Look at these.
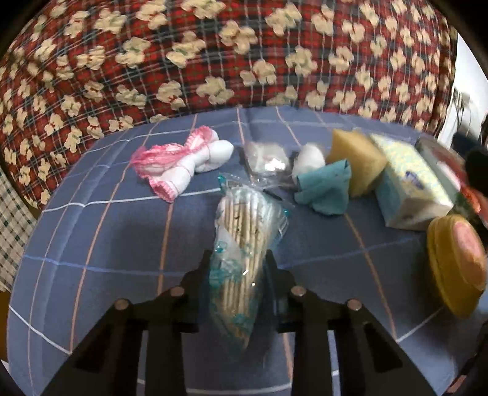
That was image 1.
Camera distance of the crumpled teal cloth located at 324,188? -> 166 mm
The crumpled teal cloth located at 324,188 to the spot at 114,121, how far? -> 484 mm
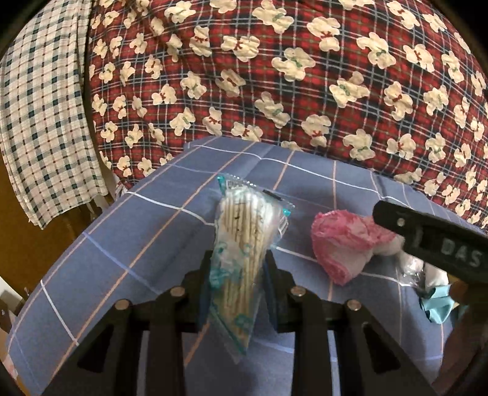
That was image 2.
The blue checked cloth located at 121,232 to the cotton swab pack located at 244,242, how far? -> 154 mm
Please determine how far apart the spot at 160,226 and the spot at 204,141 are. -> 272 mm
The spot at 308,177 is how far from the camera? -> 299 mm
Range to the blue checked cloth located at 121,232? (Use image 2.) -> 177 mm
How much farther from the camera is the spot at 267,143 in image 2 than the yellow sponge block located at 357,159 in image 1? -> 252 mm
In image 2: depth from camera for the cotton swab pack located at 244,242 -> 110 mm
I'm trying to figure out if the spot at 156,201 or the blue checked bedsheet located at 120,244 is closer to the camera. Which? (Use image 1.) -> the blue checked bedsheet located at 120,244
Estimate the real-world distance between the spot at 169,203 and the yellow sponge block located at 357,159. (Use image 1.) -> 202 mm
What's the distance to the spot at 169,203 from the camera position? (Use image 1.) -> 189 mm
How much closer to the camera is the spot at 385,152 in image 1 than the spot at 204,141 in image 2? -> 235 mm
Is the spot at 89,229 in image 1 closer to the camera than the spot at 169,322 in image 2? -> no
